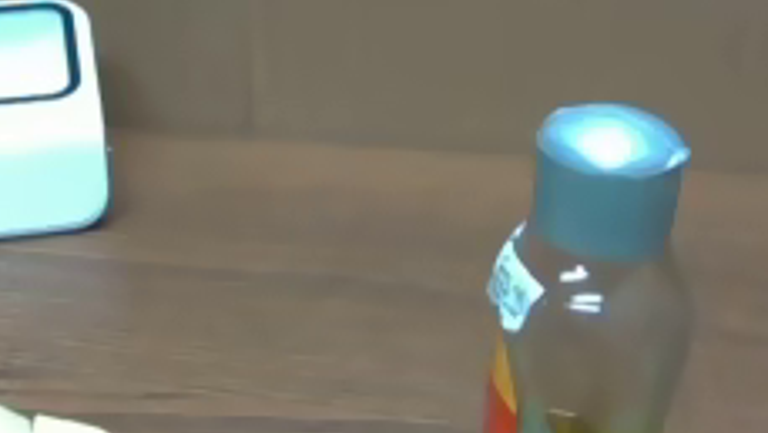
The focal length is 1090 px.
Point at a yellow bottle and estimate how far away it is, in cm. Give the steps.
Pixel: (588, 293)
Opposite edges: (487, 389), (668, 406)
Apparent span = √((668 - 487)² + (406 - 389)²) = 182 px
True span ≈ 4.1 cm
Distance = focal length · true span / apparent span = 1090 · 4.1 / 182 = 24.6 cm
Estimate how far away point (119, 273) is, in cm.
51.4
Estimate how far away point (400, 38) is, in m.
0.61
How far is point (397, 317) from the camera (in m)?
0.47
